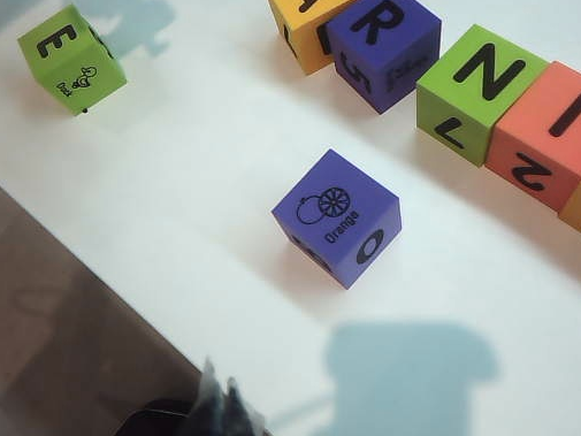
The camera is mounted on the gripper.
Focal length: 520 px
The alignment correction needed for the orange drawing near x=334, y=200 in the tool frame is 4.1 cm to the right and 7.4 cm down.
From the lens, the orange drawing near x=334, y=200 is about 29.4 cm away.
